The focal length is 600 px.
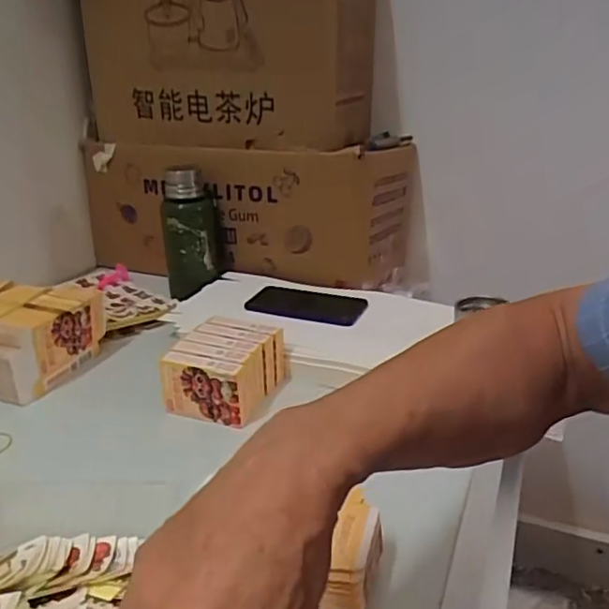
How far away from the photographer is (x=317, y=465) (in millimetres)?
276

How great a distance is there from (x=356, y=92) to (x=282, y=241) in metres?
0.483

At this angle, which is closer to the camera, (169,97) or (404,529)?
(404,529)

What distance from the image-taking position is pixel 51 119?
98.2cm

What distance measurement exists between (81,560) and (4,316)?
354 mm

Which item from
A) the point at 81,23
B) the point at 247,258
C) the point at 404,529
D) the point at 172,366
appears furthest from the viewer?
the point at 247,258

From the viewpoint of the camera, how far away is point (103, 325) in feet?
2.622

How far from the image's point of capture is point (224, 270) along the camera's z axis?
3.401 ft

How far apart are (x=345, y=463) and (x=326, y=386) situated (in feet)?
1.361

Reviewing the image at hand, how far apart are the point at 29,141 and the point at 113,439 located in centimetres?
60.1

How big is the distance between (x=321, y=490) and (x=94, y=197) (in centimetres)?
93.8

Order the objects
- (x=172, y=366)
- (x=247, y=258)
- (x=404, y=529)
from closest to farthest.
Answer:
(x=404, y=529) < (x=172, y=366) < (x=247, y=258)

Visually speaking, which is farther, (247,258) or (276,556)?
(247,258)

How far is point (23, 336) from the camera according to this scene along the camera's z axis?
0.665 meters

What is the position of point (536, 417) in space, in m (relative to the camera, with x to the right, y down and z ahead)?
(0.141, 0.069, 0.366)

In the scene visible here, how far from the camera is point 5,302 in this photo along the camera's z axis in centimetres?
72.6

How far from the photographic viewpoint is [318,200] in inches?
40.08

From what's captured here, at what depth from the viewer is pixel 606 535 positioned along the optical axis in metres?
1.262

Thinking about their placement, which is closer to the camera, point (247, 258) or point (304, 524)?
point (304, 524)

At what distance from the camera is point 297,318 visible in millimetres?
811

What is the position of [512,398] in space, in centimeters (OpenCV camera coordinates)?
(12.2, 5.5, 35.2)

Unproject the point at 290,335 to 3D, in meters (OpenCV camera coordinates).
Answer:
(-0.017, 0.039, 0.745)

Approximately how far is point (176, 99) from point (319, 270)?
1.452 feet
